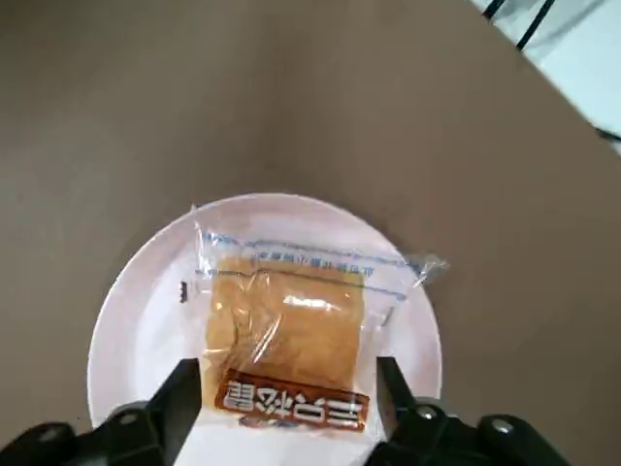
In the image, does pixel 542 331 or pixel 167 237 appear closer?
pixel 167 237

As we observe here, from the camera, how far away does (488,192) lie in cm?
23.4

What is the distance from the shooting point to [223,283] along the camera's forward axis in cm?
19.9

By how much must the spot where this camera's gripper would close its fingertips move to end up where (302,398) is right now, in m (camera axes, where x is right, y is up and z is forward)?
(0.004, -0.028, 0.033)

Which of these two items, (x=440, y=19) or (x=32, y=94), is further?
(x=440, y=19)

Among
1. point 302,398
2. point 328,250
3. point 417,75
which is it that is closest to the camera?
point 302,398

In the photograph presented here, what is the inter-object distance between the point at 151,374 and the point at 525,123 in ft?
0.90

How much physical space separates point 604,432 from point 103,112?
356 millimetres

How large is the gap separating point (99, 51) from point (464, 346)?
0.924 feet

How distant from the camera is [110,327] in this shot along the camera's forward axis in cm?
20.1

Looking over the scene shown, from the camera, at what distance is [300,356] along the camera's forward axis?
19.1cm

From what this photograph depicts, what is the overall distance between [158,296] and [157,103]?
11.4 centimetres

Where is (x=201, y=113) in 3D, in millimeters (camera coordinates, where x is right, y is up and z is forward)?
(-66, 73, 225)

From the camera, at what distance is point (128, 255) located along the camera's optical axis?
0.21 meters

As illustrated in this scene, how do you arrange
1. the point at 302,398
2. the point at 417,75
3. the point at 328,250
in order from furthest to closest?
the point at 417,75 > the point at 328,250 > the point at 302,398

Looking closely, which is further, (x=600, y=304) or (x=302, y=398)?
(x=600, y=304)

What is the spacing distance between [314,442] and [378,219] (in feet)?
0.43

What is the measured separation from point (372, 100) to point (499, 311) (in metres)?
0.15

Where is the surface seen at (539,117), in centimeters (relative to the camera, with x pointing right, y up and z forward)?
(14.7, 7.6, 24.2)

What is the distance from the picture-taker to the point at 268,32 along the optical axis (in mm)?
233

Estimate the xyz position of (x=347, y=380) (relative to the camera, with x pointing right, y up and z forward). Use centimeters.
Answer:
(1.9, -7.5, 19.4)

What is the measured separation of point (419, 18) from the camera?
9.52 inches

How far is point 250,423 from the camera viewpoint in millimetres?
193

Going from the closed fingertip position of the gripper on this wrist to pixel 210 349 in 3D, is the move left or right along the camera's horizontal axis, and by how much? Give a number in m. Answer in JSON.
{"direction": "left", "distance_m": 0.044}

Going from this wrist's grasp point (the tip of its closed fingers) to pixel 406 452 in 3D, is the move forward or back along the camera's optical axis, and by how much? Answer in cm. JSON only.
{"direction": "back", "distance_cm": 7.6}

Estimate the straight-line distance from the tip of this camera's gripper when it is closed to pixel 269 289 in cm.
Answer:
5.0

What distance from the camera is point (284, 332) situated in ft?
0.63
